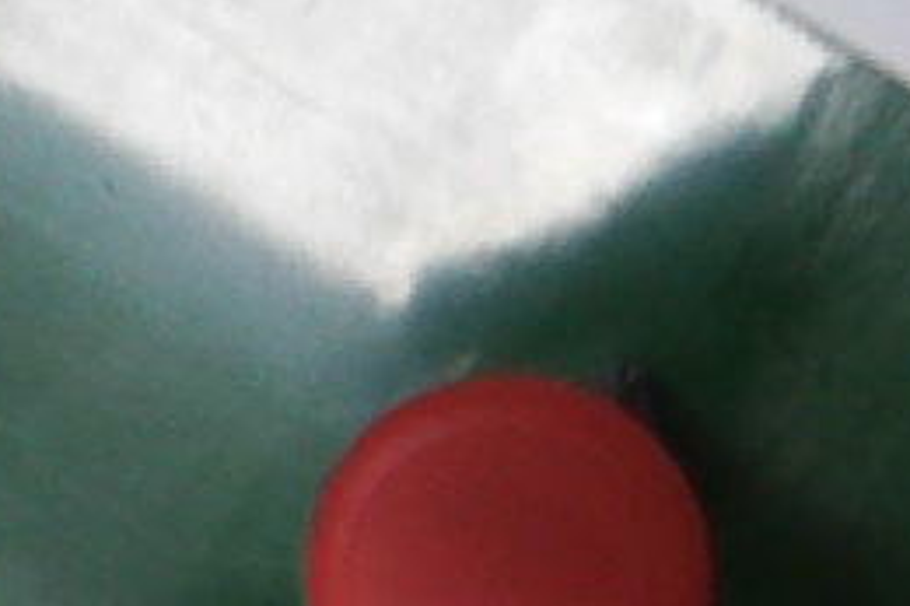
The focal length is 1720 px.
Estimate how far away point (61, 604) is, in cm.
23.5
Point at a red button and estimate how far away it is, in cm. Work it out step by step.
Pixel: (509, 579)
Endpoints: (309, 574), (712, 574)
Apparent size = 712 - 309 = 403 px
Real size ≈ 4.0 cm
Distance = focal length * real size / apparent size = 1720 * 4.0 / 403 = 17.1 cm
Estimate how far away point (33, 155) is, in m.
0.232
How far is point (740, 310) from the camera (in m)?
0.221
